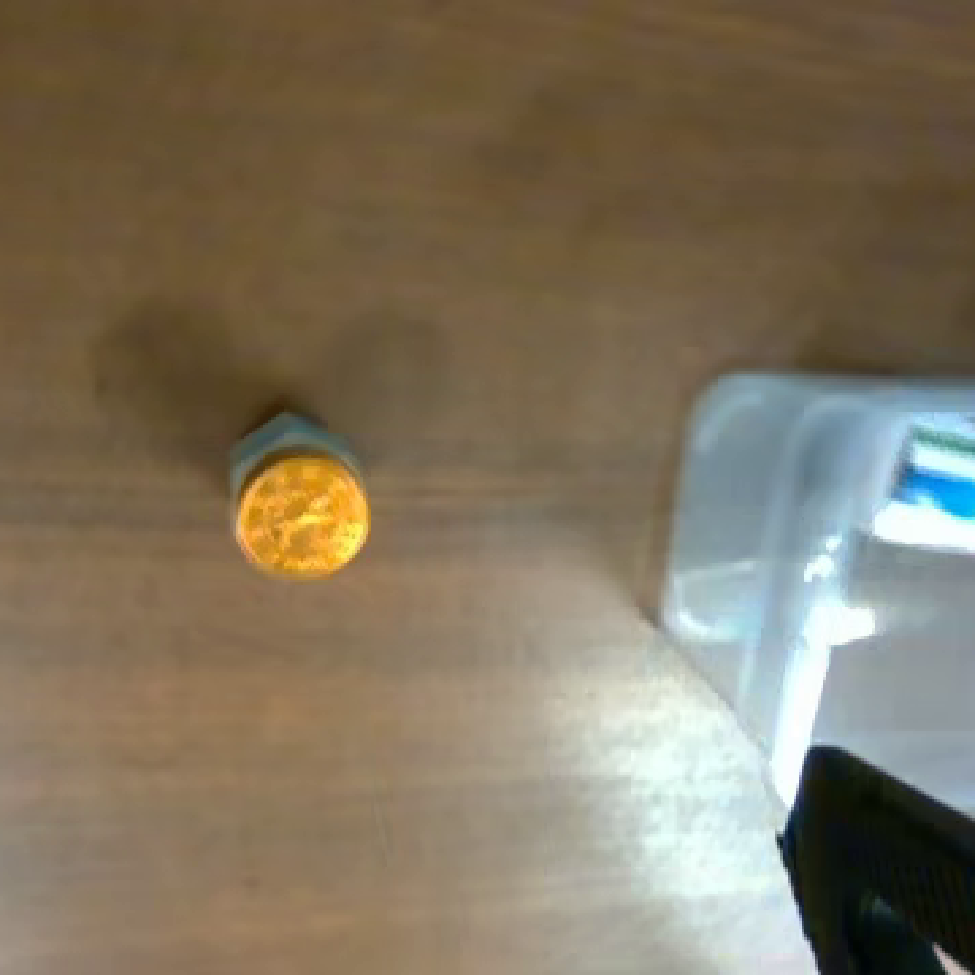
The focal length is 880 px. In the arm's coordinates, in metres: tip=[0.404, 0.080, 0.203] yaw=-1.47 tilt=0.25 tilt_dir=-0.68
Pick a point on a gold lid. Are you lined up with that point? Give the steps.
Gold lid: pixel (301, 518)
Going straight down, the gripper lands at: (267, 428)
Error right in the image ≈ 0.008 m
Error up in the image ≈ -0.022 m
Image right, in the arm's axes = (cos(yaw), sin(yaw)) = (cos(-1.47), sin(-1.47)) = (0.101, -0.995)
Image up, in the arm's axes = (-sin(yaw), cos(yaw)) = (0.995, 0.101)
Move = error right × image right + error up × image up = 0.008 × (0.101, -0.995) + (-0.022) × (0.995, 0.101) = (-0.021, -0.010) m
Target = tip + move = (0.404, 0.080) + (-0.021, -0.010) = (0.383, 0.070) m
Distance to move = √((-0.021)² + (-0.010)²) = 0.023 m
Lined up (within 0.02 m)? 0.023 ≥ 0.02, so no
